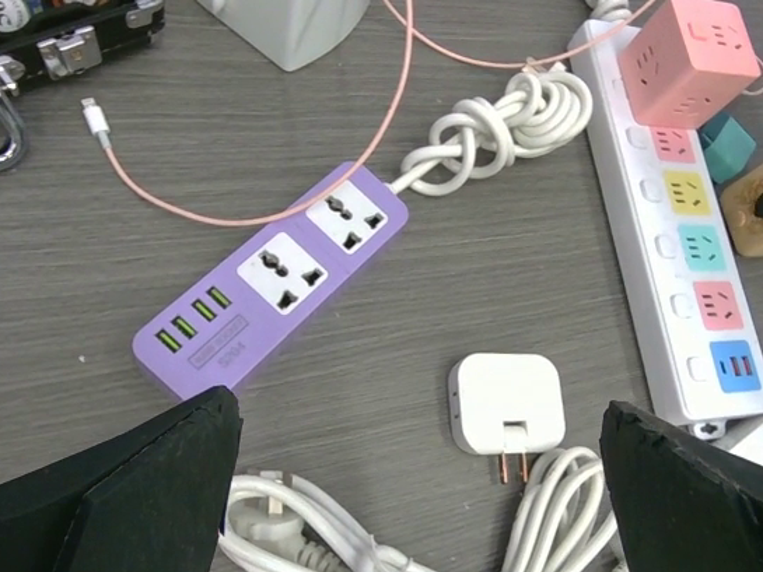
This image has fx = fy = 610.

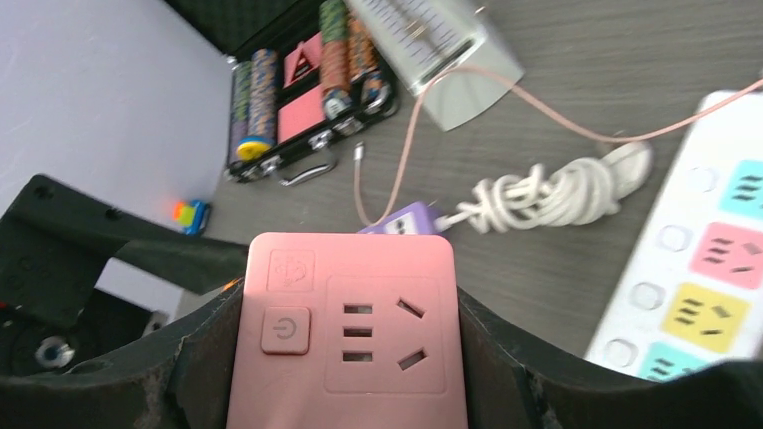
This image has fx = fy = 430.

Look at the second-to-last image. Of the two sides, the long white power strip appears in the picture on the right.
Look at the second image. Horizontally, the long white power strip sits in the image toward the right.
